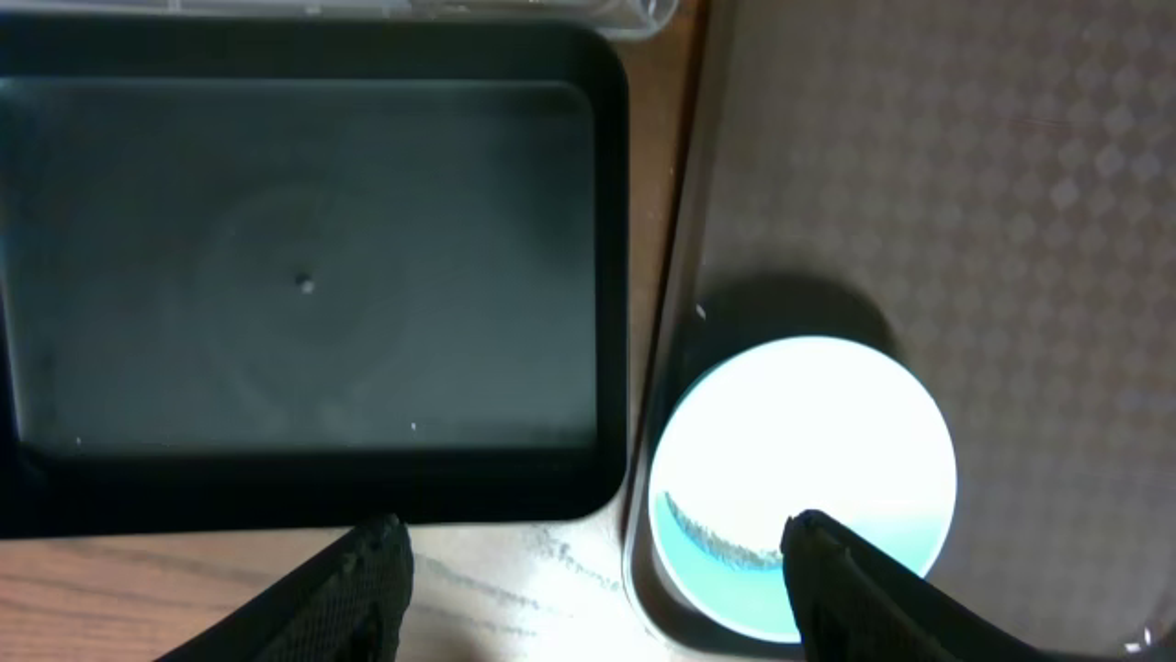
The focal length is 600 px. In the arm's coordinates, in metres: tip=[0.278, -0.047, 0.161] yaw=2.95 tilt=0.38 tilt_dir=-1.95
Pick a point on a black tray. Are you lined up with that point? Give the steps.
Black tray: at (316, 199)
Where the gripper would land: (561, 376)
Gap right in the image ~ -0.104 m
Gap up in the image ~ 0.075 m
Image right, in the arm's axes = (cos(yaw), sin(yaw)) = (cos(2.95), sin(2.95)) = (-0.982, 0.190)
Image up, in the arm's axes = (-sin(yaw), cos(yaw)) = (-0.190, -0.982)
Move = gap right * image right + gap up * image up = -0.104 * (-0.982, 0.190) + 0.075 * (-0.190, -0.982) = (0.088, -0.093) m
New position = tip + move = (0.278, -0.047) + (0.088, -0.093) = (0.366, -0.140) m
Length of the move = sqrt(0.088**2 + (-0.093)**2) = 0.128 m
Lined up (within 0.02 m)? 0.128 >= 0.02, so no
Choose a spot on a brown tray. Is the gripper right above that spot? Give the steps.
Brown tray: at (928, 212)
Where the gripper would land: (561, 376)
Gap right in the image ~ 0.165 m
Gap up in the image ~ 0.075 m
Image right, in the arm's axes = (cos(yaw), sin(yaw)) = (cos(2.95), sin(2.95)) = (-0.982, 0.190)
Image up, in the arm's axes = (-sin(yaw), cos(yaw)) = (-0.190, -0.982)
Move = gap right * image right + gap up * image up = 0.165 * (-0.982, 0.190) + 0.075 * (-0.190, -0.982) = (-0.176, -0.042) m
New position = tip + move = (0.278, -0.047) + (-0.176, -0.042) = (0.102, -0.089) m
Length of the move = sqrt((-0.176)**2 + (-0.042)**2) = 0.181 m
Lined up (within 0.02 m)? 0.181 >= 0.02, so no
